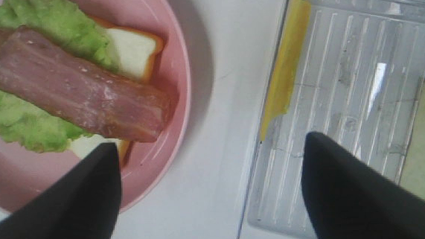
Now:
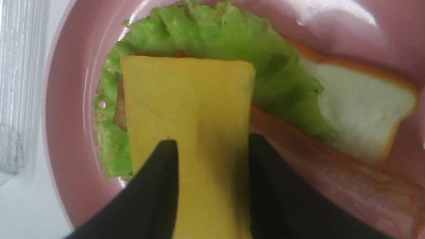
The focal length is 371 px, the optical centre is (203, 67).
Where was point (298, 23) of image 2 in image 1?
[102, 7]
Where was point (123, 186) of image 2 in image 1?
out of view
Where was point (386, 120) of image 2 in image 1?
[144, 57]
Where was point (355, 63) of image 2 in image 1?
[130, 28]
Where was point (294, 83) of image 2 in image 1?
[93, 40]
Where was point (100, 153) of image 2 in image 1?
out of view
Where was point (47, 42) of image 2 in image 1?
out of view
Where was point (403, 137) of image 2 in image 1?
[160, 69]
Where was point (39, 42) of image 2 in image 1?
out of view
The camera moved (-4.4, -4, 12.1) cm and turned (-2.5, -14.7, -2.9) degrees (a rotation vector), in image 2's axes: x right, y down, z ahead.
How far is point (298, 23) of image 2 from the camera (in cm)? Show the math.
Same point in image 1: (102, 7)
Lens distortion: small
With the camera's turn undone = (102, 7) rotated by (2.5, 14.7, 2.9) degrees = (203, -10)
Parallax in x = 203 - 298 = -95 px
Pixels from centre = 203 - 203 = 0 px
Depth = (focal length × move right - pixels from centre × move ahead) / parallax = (371 × (-4.4) - 0 × 12.1) / (-95) = (-1632.4 - 0) / (-95) = -1632.4 / (-95) = 17.2 cm
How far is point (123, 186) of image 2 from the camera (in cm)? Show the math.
Same point in image 1: out of view, so can't triangulate
Estimated depth ≈ 21.9 cm
